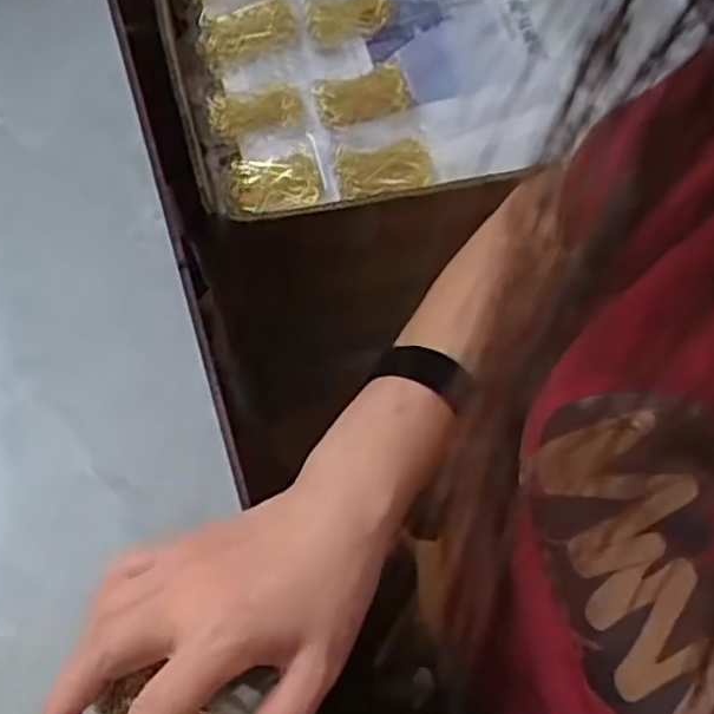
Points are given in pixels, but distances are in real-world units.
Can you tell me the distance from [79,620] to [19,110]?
0.314 metres

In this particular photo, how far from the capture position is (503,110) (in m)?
0.620

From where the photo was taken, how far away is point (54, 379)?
1.342ft

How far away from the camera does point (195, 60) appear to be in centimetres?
65.3

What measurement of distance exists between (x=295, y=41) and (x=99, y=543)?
0.451 metres

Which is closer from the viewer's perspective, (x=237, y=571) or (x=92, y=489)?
(x=237, y=571)

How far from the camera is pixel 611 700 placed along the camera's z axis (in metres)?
0.302

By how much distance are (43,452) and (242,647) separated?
6.30 inches

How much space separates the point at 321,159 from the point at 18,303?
0.259 m

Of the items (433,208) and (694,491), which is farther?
(433,208)

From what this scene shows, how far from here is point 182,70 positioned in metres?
0.643

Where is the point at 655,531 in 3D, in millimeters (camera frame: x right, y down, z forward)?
(110, 64, 286)

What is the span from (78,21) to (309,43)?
205 mm

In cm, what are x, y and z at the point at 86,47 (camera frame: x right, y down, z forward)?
(-17.5, -20.1, 50.2)

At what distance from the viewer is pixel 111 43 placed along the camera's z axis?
1.652ft

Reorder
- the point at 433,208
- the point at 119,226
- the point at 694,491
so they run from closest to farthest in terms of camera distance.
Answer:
the point at 694,491, the point at 119,226, the point at 433,208

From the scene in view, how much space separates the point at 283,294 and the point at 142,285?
23.9cm

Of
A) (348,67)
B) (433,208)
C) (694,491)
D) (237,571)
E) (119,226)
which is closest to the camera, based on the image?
(694,491)

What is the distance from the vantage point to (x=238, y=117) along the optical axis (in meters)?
0.606

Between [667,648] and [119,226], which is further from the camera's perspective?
[119,226]

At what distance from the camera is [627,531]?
29.4 cm

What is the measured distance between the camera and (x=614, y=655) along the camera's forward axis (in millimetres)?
299

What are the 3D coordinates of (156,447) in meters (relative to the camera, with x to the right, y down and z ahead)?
(-0.101, 0.046, 0.393)
